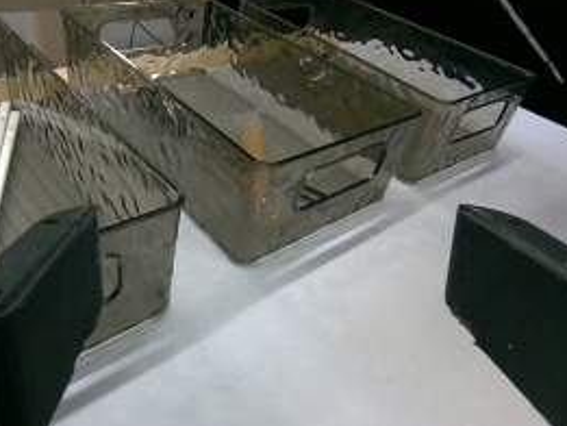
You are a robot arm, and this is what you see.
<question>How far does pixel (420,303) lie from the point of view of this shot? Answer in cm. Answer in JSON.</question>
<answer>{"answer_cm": 30.0}</answer>
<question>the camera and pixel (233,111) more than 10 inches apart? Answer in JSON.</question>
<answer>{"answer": true}</answer>
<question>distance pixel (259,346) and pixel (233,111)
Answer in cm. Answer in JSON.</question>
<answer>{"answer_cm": 25.6}</answer>
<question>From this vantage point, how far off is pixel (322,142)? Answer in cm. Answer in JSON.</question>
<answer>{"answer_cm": 41.1}</answer>
